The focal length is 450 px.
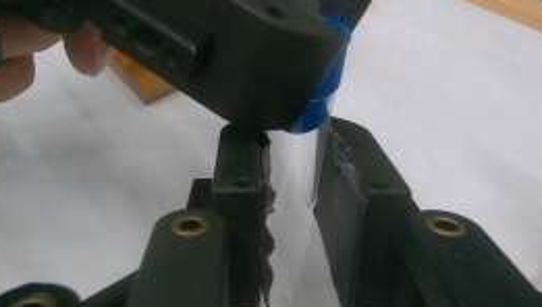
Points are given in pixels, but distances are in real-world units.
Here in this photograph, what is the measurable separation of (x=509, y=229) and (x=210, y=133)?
18.0 centimetres

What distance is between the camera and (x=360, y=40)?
37.1cm

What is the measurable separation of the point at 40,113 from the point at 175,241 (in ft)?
0.912

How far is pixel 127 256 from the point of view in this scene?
0.231 metres

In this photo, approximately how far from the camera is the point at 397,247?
0.256ft

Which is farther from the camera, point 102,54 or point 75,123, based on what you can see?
point 75,123

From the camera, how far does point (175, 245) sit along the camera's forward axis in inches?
2.56

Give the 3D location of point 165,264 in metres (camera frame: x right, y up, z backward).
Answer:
(-0.014, -0.015, -0.061)

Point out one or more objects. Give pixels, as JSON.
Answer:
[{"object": "blue cap", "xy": [327, 81]}]

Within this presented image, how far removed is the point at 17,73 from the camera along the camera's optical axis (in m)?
0.163

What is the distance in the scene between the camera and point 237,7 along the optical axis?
87mm

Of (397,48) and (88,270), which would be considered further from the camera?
(397,48)

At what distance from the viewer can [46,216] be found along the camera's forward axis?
244 mm

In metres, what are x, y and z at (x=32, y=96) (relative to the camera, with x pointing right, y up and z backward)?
(-0.170, 0.041, -0.311)

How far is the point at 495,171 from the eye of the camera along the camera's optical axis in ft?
0.918

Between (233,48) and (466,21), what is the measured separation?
360mm

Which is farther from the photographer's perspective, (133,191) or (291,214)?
(133,191)

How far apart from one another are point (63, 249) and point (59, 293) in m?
0.192
